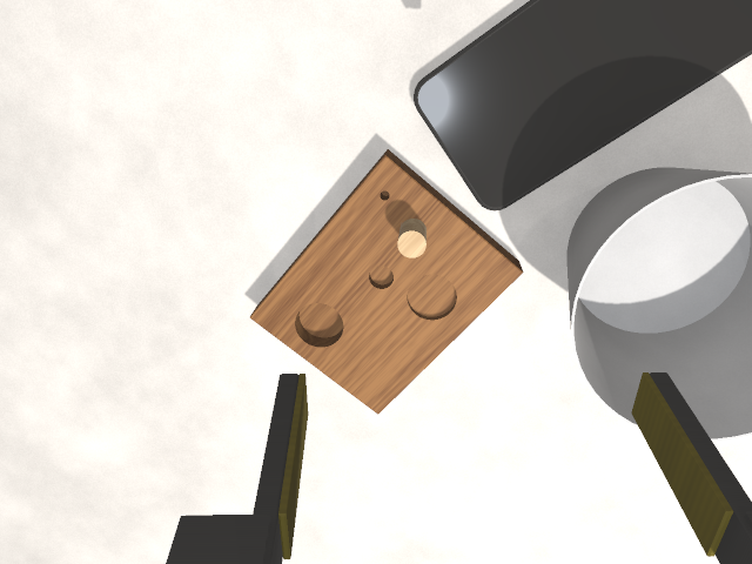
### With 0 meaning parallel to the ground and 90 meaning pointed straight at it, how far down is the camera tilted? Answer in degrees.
Around 68 deg

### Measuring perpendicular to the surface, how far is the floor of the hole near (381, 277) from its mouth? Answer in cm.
Around 0.5 cm

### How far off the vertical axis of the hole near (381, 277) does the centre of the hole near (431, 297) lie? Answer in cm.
Around 2.6 cm

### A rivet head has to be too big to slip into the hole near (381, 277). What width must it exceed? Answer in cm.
Around 1.2 cm

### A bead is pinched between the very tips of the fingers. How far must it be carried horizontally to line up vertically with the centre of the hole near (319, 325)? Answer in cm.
Around 8.9 cm

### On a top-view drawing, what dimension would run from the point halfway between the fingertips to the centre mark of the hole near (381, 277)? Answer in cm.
Around 4.8 cm

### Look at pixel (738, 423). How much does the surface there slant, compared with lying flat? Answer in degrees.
Around 81 deg

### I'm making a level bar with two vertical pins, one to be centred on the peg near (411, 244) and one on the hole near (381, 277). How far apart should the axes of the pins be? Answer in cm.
Around 2.8 cm

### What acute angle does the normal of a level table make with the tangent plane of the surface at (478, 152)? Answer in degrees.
Around 90 deg

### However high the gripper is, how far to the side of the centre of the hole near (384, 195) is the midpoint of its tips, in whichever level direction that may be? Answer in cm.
Around 3.1 cm

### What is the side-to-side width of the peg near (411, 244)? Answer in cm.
Around 1.2 cm

